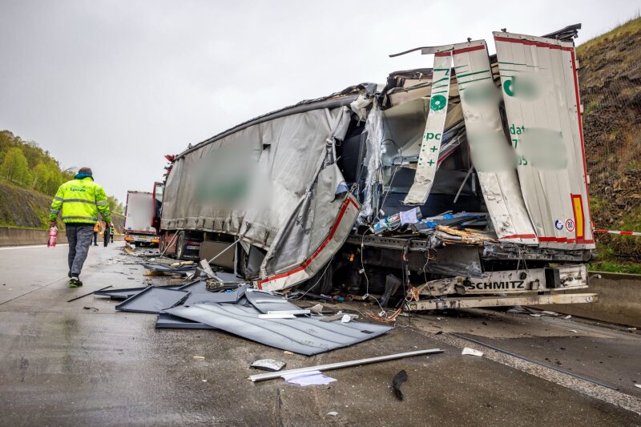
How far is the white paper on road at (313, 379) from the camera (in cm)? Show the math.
Endpoints: (285, 382), (336, 379)
Physical size ≈ 31.1 cm
Size in the image = √((336 - 285)² + (382 - 379)²) = 51 px
Focal length ≈ 360 px
Distance from the camera = focal length · physical size / size in the image = 360 · 31.1 / 51 = 219.5 cm
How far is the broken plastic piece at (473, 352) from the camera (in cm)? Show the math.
Endpoints: (461, 350), (483, 353)
Physical size ≈ 18.5 cm
Size in the image = √((483 - 461)² + (353 - 350)²) = 22 px
Distance from the camera = focal length · physical size / size in the image = 360 · 18.5 / 22 = 302.7 cm
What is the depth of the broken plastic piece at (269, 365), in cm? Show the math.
Endpoints: (252, 362), (284, 367)
Physical size ≈ 21.3 cm
Size in the image = √((284 - 252)² + (367 - 362)²) = 32 px
Distance from the camera = focal length · physical size / size in the image = 360 · 21.3 / 32 = 239.6 cm
